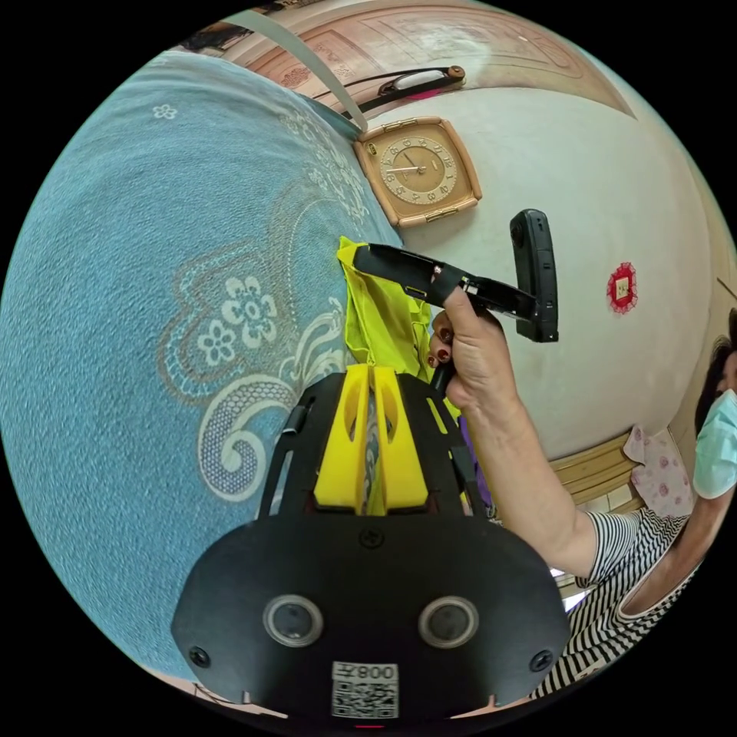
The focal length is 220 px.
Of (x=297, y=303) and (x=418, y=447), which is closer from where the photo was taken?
(x=418, y=447)

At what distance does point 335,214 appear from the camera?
232mm

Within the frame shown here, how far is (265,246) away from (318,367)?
8.7cm

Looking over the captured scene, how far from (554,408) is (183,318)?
5.357 feet

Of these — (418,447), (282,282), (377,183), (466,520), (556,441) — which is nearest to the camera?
(466,520)

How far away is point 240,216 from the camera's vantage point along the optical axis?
9.5 centimetres

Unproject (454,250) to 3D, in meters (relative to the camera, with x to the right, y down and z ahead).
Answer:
(0.317, -0.469, 0.699)

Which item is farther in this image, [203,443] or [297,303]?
[297,303]

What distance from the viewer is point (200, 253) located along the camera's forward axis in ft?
0.235

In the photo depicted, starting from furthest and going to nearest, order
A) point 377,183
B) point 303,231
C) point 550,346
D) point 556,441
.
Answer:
point 556,441 > point 550,346 > point 377,183 > point 303,231

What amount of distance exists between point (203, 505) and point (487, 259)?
951mm

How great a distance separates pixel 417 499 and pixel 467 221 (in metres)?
0.882

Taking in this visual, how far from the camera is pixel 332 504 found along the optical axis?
0.196ft

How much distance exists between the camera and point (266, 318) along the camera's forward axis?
10.6cm

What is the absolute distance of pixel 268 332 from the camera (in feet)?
0.347

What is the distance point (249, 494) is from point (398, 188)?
81.2cm

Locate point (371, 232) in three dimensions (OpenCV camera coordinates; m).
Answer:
(0.001, -0.275, 0.363)

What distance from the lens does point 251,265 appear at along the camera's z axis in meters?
0.101

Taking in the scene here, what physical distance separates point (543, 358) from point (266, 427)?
123.0cm

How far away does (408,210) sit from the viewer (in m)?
0.578

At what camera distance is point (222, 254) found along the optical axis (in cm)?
8.3

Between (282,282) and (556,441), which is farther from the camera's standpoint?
(556,441)

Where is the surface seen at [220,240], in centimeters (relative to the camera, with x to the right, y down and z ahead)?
(-7.7, -6.9, 8.2)
